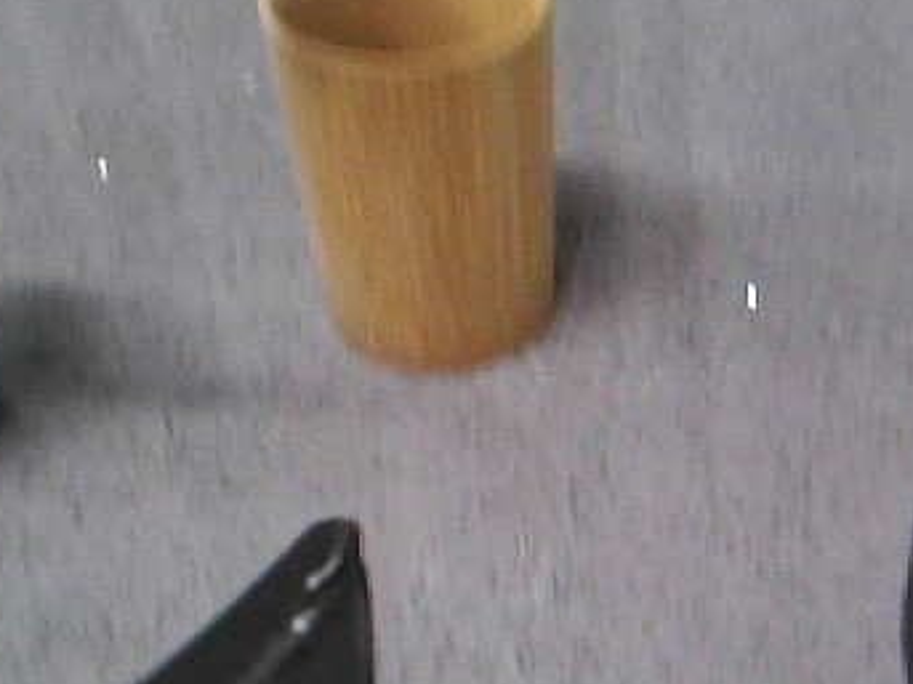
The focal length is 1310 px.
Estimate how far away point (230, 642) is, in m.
0.09
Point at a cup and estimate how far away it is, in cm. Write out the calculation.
Position in the image: (408, 25)
Edge pixels: (298, 169), (553, 114)
Size in the image = √((553 − 298)² + (169 − 114)²) = 261 px
Actual size ≈ 7.6 cm
Depth = focal length × actual size ÷ size in the image = 1310 × 7.6 ÷ 261 = 38.1 cm
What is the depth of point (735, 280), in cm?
47.5
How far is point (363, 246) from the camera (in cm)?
39.3
